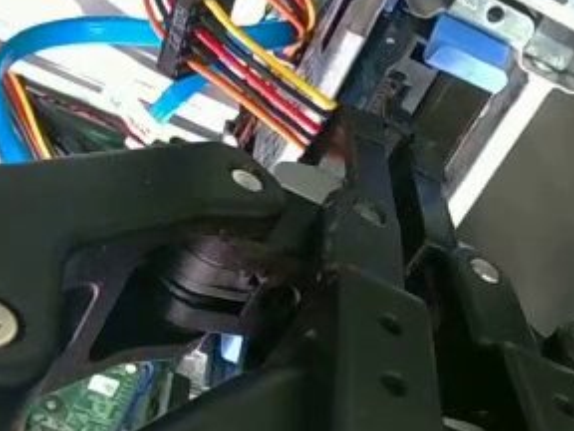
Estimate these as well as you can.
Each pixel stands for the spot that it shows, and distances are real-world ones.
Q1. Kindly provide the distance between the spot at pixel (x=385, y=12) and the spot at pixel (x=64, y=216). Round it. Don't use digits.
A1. Four inches.

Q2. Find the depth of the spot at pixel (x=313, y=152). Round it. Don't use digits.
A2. Six inches.

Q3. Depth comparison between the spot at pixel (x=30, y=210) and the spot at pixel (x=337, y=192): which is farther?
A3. The spot at pixel (x=337, y=192).

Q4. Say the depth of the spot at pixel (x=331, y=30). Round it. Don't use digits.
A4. Eight inches.

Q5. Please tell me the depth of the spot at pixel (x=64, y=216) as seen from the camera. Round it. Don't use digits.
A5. Three inches.

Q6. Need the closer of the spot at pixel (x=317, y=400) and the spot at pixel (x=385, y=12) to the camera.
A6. The spot at pixel (x=317, y=400).

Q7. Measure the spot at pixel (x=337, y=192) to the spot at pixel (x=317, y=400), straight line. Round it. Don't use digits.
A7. Two inches.

